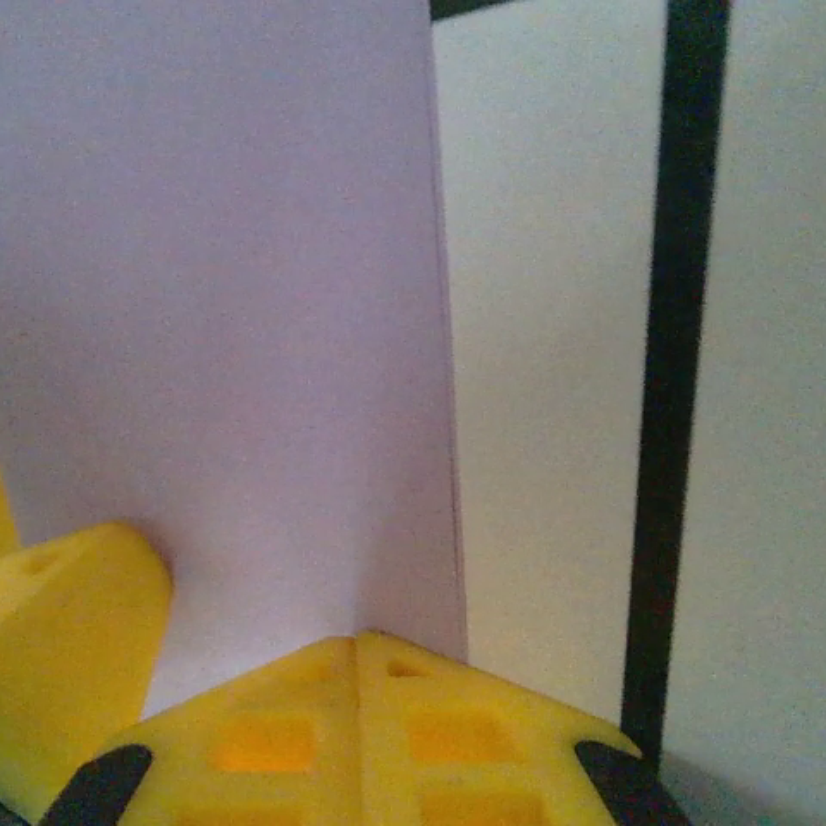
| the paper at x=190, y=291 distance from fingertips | 2 inches |
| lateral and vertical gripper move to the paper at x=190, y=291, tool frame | left by 1 inch; up by 2 inches |
